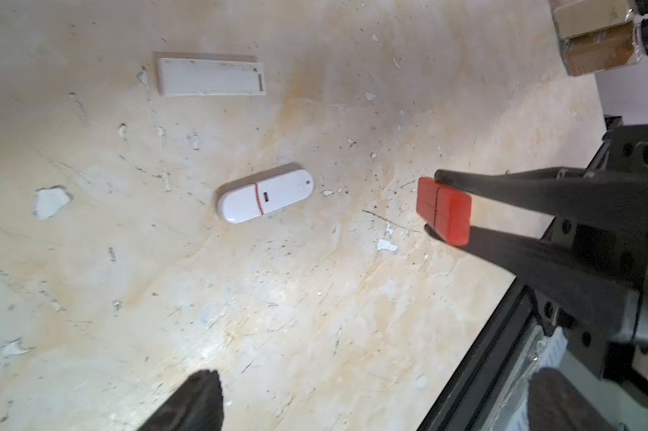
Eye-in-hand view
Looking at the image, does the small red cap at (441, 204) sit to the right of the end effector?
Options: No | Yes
Yes
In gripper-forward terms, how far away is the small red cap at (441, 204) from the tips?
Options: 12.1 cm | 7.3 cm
7.3 cm
